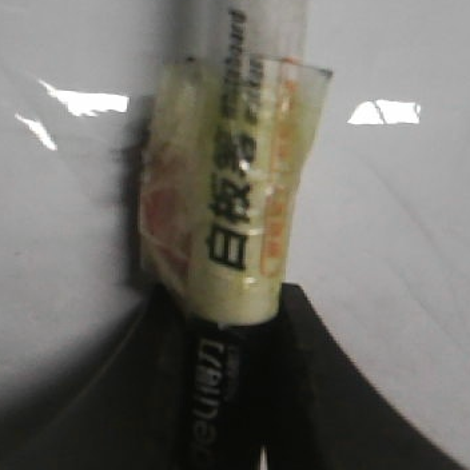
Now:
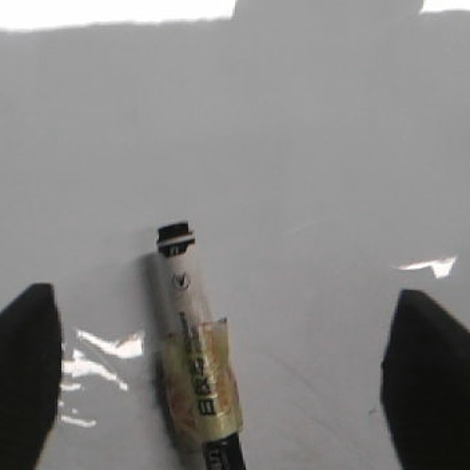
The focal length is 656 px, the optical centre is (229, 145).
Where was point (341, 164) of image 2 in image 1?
out of view
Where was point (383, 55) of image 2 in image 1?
out of view
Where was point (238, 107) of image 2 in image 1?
out of view
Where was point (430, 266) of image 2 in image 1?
out of view
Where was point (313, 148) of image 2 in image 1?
out of view
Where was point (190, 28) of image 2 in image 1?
out of view
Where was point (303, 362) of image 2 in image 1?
[436, 199]
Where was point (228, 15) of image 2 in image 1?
out of view
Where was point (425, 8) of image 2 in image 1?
out of view
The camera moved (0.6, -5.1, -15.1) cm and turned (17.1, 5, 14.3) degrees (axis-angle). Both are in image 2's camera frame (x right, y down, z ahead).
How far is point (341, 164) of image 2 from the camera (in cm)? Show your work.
In image 1: out of view, so can't triangulate
Estimated depth ~ 31.3 cm
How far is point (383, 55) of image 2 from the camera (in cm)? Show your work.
In image 1: out of view, so can't triangulate
Estimated depth ~ 33.6 cm
